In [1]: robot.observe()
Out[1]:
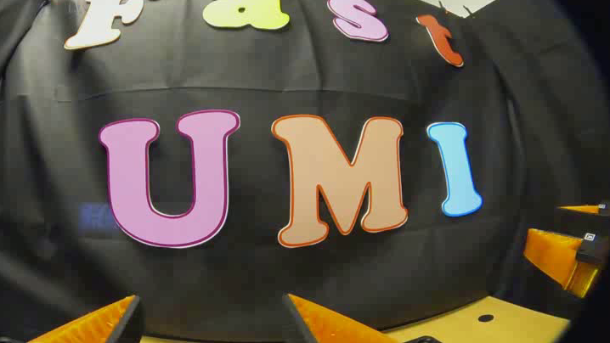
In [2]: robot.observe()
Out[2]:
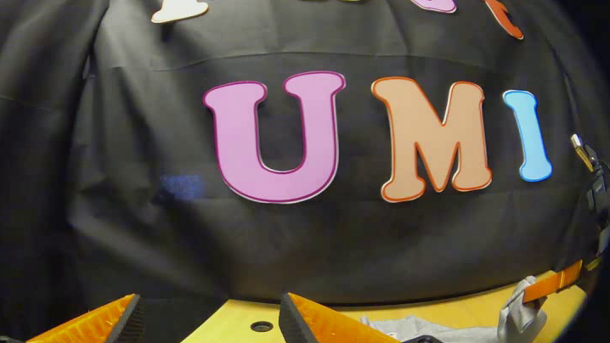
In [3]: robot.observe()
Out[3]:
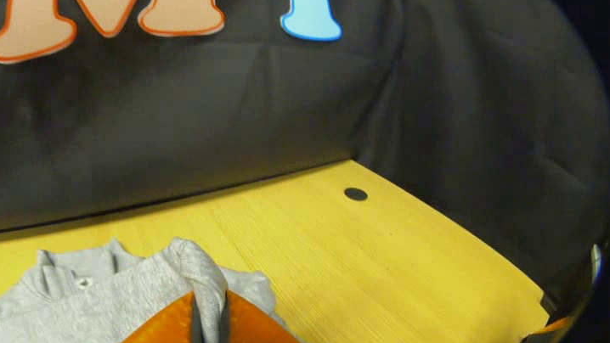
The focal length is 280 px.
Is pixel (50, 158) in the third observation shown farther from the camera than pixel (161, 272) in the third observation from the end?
No.
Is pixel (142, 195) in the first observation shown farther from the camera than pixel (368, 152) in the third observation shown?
No.
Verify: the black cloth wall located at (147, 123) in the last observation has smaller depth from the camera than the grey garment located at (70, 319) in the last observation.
No.
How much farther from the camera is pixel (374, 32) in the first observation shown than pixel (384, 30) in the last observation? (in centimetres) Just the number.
20.3
